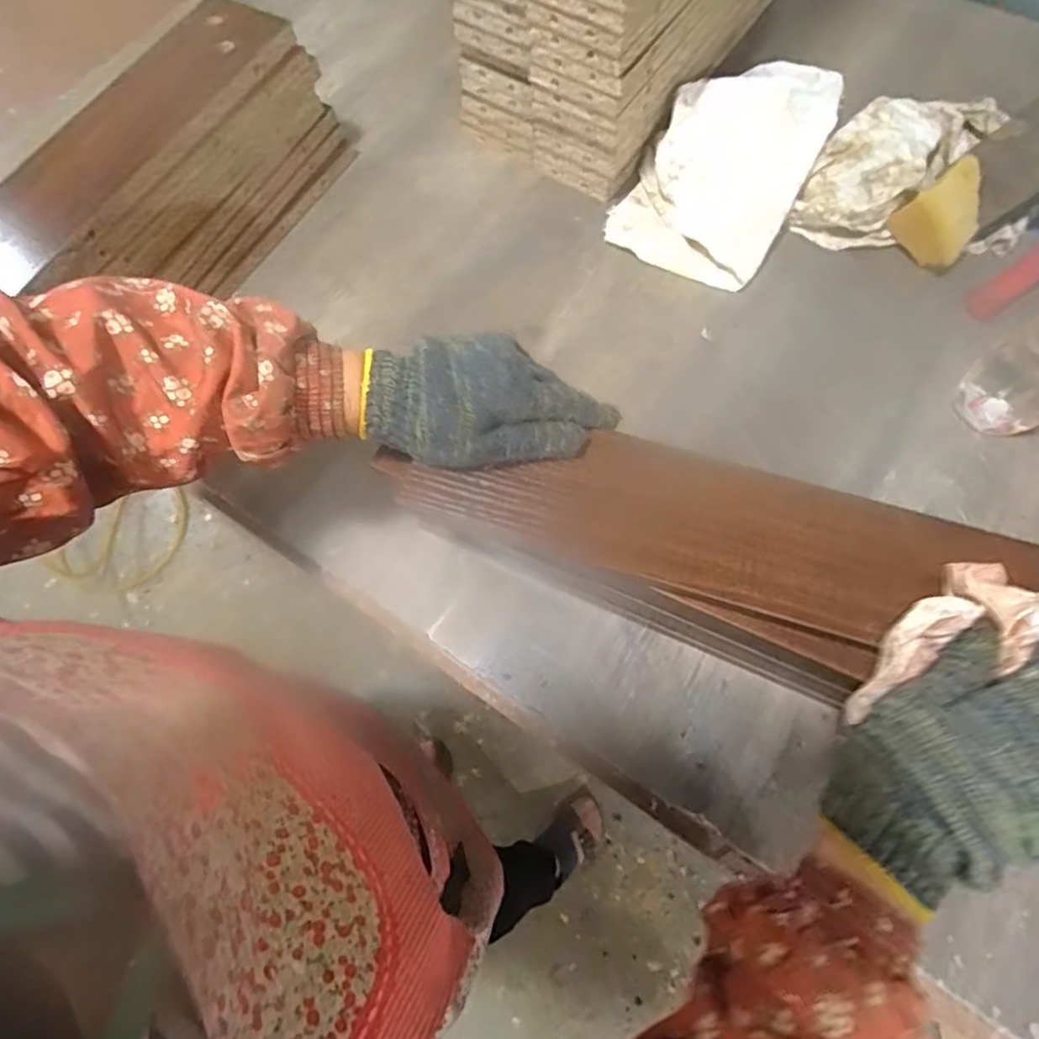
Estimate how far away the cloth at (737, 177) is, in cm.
53.8
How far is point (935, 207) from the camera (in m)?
0.499
